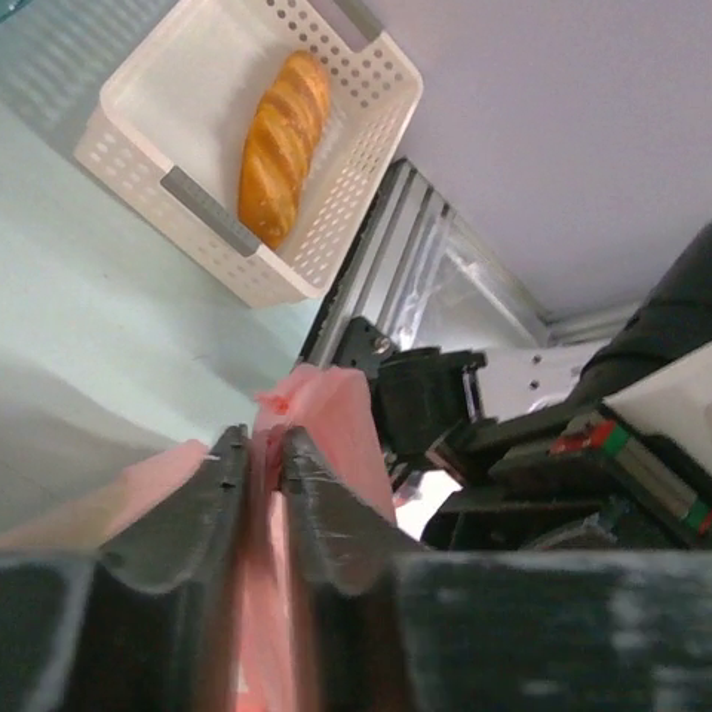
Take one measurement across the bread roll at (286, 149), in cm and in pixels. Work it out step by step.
Real size ≈ 6.0 cm
Opposite edges: (246, 136), (311, 157)
Size in the image = √((311 − 246)² + (157 − 136)²) = 68 px
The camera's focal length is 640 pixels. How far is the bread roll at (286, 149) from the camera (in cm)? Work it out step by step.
Depth = focal length × real size / size in the image = 640 × 6.0 / 68 = 56.5 cm
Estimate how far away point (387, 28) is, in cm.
59.5
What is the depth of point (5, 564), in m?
0.034
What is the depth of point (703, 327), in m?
0.183
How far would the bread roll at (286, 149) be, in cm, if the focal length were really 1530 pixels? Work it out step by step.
Depth = focal length × real size / size in the image = 1530 × 6.0 / 68 = 135.0 cm
